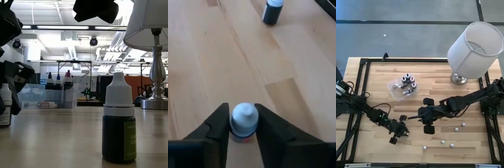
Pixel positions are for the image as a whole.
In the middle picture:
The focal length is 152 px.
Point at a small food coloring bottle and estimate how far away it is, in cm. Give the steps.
Location: (243, 120)
Endpoints: (241, 103), (247, 137)
Size in the image = sqrt((247 - 241)**2 + (137 - 103)**2) = 35 px
Physical size ~ 2.1 cm
Depth = focal length * physical size / size in the image = 152 * 2.1 / 35 = 9.1 cm
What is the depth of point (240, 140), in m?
0.12
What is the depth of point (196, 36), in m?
0.17
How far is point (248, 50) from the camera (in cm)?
16.8
